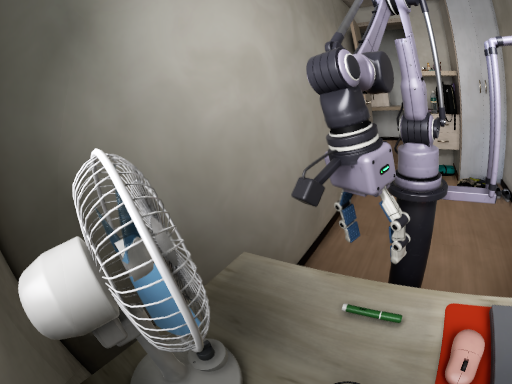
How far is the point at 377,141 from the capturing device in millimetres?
258

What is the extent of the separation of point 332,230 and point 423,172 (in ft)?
5.462

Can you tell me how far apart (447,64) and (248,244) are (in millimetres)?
3384

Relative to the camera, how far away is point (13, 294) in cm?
32.9

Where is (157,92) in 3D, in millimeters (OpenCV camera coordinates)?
(-329, -333, 756)

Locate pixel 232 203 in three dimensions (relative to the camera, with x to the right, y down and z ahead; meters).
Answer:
(-0.103, 0.050, 1.103)

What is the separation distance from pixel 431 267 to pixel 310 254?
89.7 cm

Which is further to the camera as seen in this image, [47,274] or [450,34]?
[450,34]

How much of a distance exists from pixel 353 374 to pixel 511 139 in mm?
3057

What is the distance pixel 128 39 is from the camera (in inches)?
24.92

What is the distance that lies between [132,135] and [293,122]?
3.386 feet

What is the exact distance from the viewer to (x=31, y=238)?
18.32 inches

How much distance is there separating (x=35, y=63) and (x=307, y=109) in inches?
61.31

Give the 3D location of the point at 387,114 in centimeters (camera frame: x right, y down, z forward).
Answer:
(277.0, -163.3, 465.5)

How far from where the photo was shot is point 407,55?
16.39 inches

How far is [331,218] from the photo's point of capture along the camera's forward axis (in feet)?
7.061

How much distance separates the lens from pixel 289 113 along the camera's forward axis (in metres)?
1.452

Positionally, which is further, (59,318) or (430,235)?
(430,235)

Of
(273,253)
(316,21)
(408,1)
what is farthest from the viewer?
(316,21)

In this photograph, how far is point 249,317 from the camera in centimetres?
48.2

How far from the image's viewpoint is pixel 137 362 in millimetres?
386

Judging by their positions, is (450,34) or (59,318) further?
(450,34)

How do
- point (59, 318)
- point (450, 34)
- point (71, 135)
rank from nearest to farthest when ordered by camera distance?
point (59, 318)
point (71, 135)
point (450, 34)
